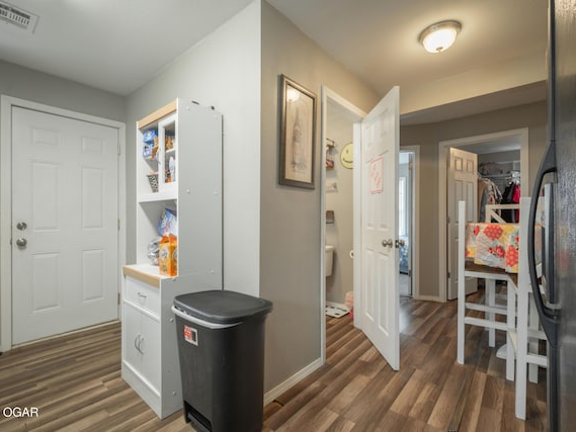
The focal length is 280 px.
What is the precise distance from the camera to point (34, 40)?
6.77 ft

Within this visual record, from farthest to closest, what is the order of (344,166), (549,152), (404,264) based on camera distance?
1. (404,264)
2. (344,166)
3. (549,152)

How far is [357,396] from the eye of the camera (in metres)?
1.75

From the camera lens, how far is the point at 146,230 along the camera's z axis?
80.0 inches

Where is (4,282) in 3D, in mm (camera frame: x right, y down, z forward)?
(-2420, 571, 2351)

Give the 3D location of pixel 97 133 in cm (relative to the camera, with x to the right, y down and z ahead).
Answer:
(-198, -86, 288)

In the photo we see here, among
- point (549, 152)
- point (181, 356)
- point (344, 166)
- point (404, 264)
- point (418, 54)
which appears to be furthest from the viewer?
point (404, 264)

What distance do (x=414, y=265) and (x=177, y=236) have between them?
3268 mm

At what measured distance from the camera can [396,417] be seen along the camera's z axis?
5.13 ft

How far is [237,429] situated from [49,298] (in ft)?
7.79

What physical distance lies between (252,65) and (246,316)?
1.44 m

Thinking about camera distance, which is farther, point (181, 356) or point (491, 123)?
point (491, 123)

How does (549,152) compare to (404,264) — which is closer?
(549,152)

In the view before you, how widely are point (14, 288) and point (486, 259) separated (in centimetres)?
388

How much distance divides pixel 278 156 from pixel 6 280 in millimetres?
2603

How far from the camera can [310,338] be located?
2.04m

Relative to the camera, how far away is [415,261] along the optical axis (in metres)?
3.78

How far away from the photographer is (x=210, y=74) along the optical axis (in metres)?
2.00

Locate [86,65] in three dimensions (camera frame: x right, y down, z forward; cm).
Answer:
(-176, -132, 241)

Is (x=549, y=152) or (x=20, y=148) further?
(x=20, y=148)

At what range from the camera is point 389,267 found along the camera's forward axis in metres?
2.06

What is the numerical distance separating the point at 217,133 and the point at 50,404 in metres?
1.96

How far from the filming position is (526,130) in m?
3.14
